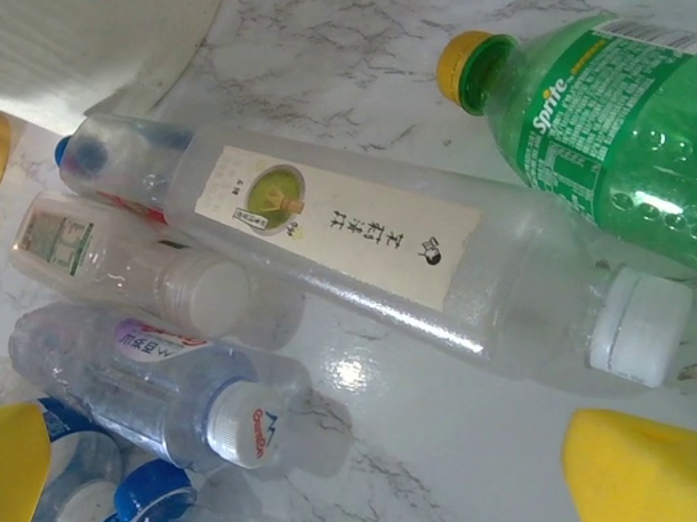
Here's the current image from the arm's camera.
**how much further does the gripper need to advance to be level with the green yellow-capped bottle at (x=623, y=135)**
2.7 inches.

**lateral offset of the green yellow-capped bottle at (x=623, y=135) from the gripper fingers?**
Right 3.3 inches.

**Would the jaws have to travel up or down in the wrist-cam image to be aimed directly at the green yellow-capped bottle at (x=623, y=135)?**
Up.

